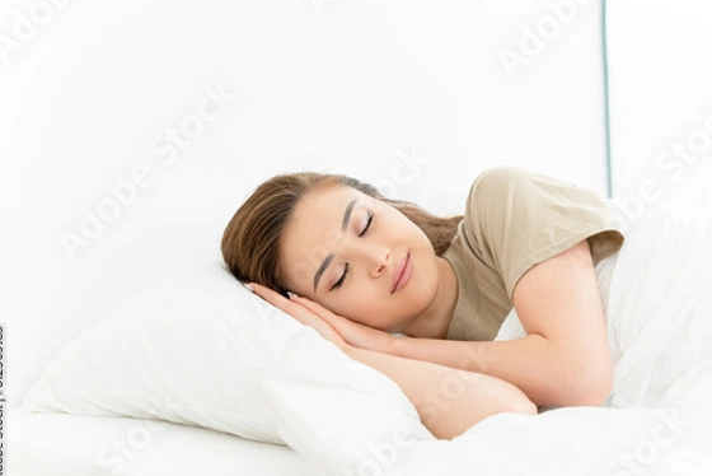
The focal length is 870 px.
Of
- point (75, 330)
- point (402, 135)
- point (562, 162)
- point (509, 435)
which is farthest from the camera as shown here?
point (562, 162)

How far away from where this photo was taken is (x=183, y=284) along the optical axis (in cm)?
126

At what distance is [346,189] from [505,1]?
1.04m

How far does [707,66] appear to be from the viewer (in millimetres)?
2333

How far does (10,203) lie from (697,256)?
967 millimetres

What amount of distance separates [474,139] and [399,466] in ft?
4.46

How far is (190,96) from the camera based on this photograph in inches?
59.3

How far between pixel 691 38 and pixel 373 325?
5.04ft

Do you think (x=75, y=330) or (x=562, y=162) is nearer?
(x=75, y=330)

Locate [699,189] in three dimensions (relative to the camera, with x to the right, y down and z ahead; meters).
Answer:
(0.93, -0.13, 2.35)

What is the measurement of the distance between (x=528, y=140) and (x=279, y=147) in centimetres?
81

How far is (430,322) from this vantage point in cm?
135

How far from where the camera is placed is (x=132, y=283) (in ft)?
4.69

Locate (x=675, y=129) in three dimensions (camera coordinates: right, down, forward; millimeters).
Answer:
(896, -305, 2438)

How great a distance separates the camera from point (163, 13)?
1463 millimetres

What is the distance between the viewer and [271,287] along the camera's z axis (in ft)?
4.40

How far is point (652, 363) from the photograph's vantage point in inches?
45.0

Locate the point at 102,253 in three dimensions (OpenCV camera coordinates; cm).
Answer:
(-40, 3, 138)

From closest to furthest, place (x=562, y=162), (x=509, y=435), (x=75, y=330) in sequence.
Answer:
(x=509, y=435), (x=75, y=330), (x=562, y=162)

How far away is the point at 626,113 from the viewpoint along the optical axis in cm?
248

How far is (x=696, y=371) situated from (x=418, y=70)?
1.05m

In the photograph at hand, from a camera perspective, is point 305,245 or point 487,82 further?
point 487,82

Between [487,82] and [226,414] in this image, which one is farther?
[487,82]
